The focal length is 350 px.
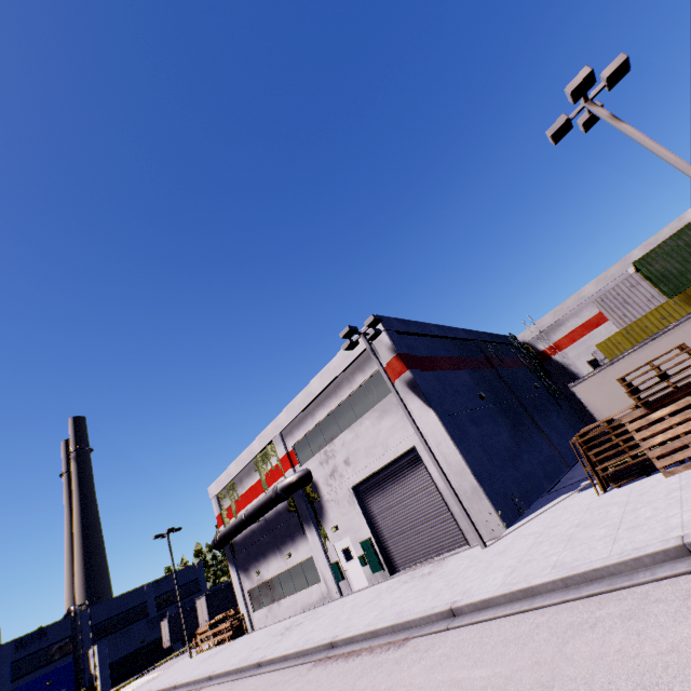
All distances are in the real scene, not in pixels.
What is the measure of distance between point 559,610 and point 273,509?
68.5 ft

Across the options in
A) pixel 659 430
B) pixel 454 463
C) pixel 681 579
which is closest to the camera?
pixel 681 579

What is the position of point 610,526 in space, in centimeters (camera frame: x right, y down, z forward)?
(609, 416, 794)

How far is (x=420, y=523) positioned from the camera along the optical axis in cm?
1638

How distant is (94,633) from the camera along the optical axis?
157 ft

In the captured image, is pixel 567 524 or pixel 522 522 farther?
pixel 522 522

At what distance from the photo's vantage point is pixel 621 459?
1048 cm

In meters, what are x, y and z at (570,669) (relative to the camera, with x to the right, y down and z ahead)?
(2.97, 4.28, 4.56)

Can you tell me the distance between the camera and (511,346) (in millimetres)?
31688

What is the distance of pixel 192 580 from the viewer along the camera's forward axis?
58031 millimetres

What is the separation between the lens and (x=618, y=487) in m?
10.7

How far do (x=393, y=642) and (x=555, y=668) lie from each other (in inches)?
213

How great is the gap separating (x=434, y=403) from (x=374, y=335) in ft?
14.1

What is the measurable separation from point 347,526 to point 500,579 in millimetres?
12249

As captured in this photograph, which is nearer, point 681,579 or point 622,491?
point 681,579

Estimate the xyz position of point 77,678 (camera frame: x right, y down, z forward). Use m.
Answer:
(-33.93, 42.12, 43.69)

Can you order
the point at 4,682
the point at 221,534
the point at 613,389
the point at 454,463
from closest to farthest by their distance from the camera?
the point at 454,463, the point at 613,389, the point at 221,534, the point at 4,682

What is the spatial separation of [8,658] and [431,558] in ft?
194

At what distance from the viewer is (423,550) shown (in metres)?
16.2

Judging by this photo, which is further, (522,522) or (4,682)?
(4,682)

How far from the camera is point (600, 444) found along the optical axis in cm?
1201

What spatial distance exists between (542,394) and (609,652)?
2665cm

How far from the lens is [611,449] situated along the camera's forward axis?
11.3 metres
